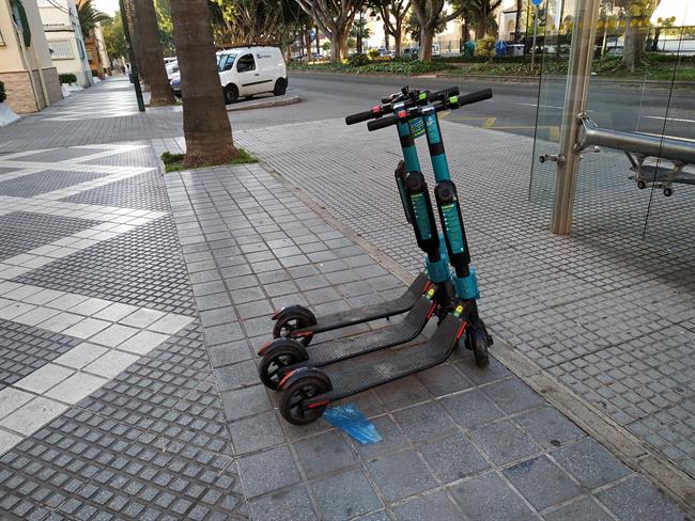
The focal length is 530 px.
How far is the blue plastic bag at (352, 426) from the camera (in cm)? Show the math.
Edge pixels: (329, 408), (380, 441)
Physical span ≈ 31.5 cm
Span in the image = √((380 − 329)² + (441 − 408)²) = 61 px
Depth = focal length × physical span ÷ span in the image = 530 × 31.5 ÷ 61 = 273.7 cm
